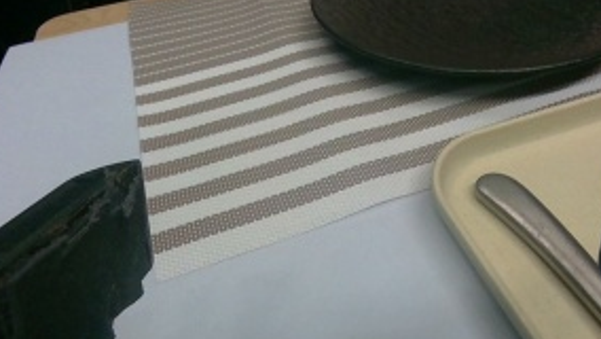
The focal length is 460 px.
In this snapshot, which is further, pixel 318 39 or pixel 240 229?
pixel 318 39

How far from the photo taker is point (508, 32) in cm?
26.7

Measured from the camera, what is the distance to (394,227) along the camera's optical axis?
188 millimetres

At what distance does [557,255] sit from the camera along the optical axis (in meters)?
0.160

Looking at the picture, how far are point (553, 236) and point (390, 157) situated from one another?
0.258 ft

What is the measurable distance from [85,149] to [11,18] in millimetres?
1167

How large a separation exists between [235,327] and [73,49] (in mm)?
263

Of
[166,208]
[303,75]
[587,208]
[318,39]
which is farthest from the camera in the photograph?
[318,39]

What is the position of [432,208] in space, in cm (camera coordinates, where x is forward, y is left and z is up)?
(19.2, -5.6, -1.7)

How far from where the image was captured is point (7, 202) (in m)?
0.228

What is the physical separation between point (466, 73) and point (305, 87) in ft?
0.299

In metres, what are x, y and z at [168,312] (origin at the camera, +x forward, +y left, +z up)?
(0.173, 0.049, -0.053)

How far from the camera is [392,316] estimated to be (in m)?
0.160

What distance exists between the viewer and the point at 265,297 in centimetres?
17.2

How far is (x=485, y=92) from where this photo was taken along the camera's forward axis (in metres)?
0.242

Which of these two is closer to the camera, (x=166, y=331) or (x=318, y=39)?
(x=166, y=331)

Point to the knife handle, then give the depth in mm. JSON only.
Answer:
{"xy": [570, 263], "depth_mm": 158}

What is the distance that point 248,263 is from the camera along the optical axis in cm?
18.4
